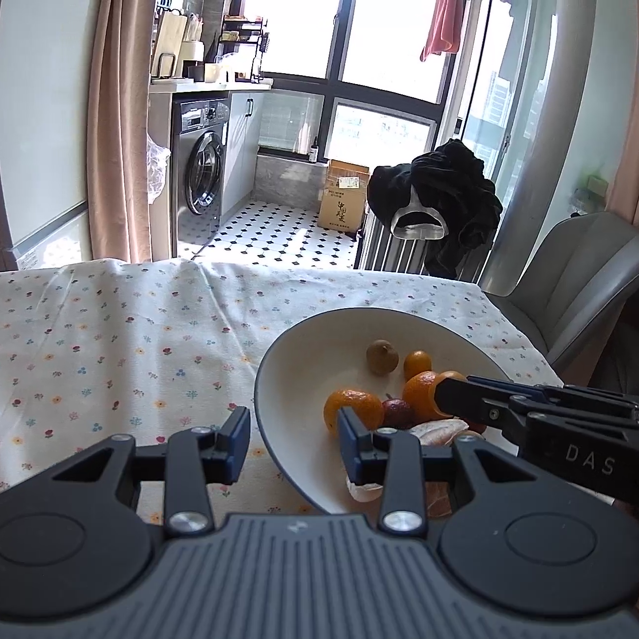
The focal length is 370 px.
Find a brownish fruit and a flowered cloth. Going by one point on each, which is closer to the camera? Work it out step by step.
Brownish fruit: pixel (383, 358), depth ≈ 28.5 cm
Flowered cloth: pixel (28, 367), depth ≈ 24.2 cm
Comparison: 24.2 < 28.5
Answer: flowered cloth
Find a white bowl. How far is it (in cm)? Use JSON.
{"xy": [314, 358], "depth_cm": 27.3}
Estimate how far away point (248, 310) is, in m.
0.349
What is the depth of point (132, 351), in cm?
26.8
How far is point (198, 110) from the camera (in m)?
1.370
